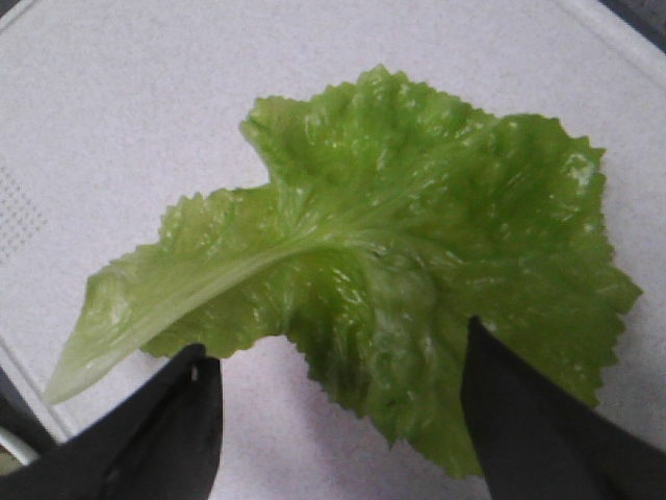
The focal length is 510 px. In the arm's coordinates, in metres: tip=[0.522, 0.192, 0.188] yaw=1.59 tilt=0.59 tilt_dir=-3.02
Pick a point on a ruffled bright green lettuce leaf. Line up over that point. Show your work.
Ruffled bright green lettuce leaf: at (414, 213)
Spot straight below the gripper: (352, 373)
Offset right in the image ≈ 0.021 m
Offset up in the image ≈ 0.047 m
Image right, in the arm's axes = (cos(yaw), sin(yaw)) = (cos(1.59), sin(1.59)) = (-0.019, 1.000)
Image up, in the arm's axes = (-sin(yaw), cos(yaw)) = (-1.000, -0.019)
Move = offset right · image right + offset up · image up = 0.021 · (-0.019, 1.000) + 0.047 · (-1.000, -0.019) = (-0.047, 0.020) m
Target = tip + move = (0.522, 0.192) + (-0.047, 0.020) = (0.475, 0.212) m
Distance to move = √((-0.047)² + 0.020²) = 0.051 m
Lined up to begin with (within 0.02 m)? 0.051 ≥ 0.02, so no
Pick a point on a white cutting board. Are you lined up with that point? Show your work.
White cutting board: at (126, 96)
Spot straight below the gripper: (352, 373)
Offset right in the image ≈ -0.083 m
Offset up in the image ≈ 0.103 m
Image right, in the arm's axes = (cos(yaw), sin(yaw)) = (cos(1.59), sin(1.59)) = (-0.019, 1.000)
Image up, in the arm's axes = (-sin(yaw), cos(yaw)) = (-1.000, -0.019)
Move = offset right · image right + offset up · image up = -0.083 · (-0.019, 1.000) + 0.103 · (-1.000, -0.019) = (-0.101, -0.085) m
Target = tip + move = (0.522, 0.192) + (-0.101, -0.085) = (0.421, 0.107) m
Distance to move = √((-0.101)² + (-0.085)²) = 0.132 m
Lined up (within 0.02 m)? 0.132 ≥ 0.02, so no
